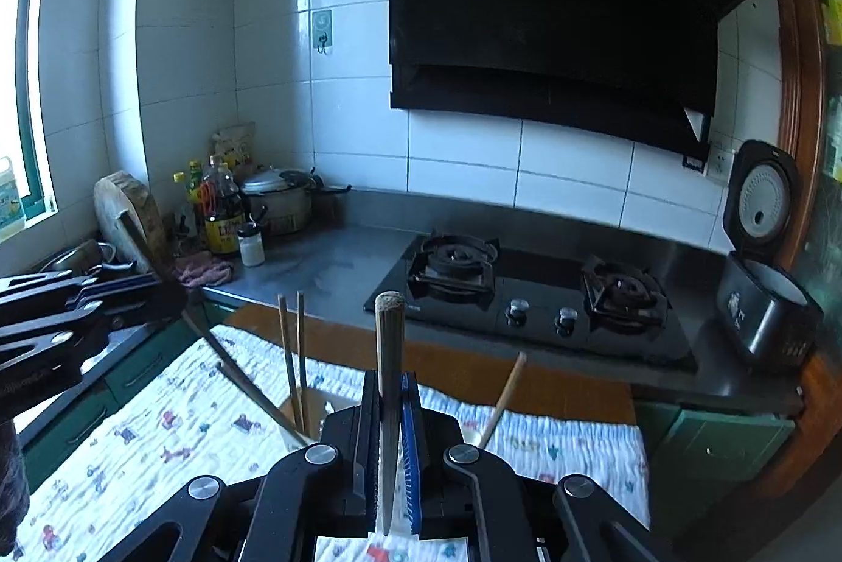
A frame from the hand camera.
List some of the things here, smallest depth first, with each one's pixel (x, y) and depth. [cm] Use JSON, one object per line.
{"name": "black gas stove", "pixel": [597, 306], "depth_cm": 76.1}
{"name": "round wooden cutting board", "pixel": [115, 193], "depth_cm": 78.6}
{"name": "sauce bottle", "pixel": [219, 195], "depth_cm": 95.9}
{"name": "metal cooking pot", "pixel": [280, 201], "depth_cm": 107.3}

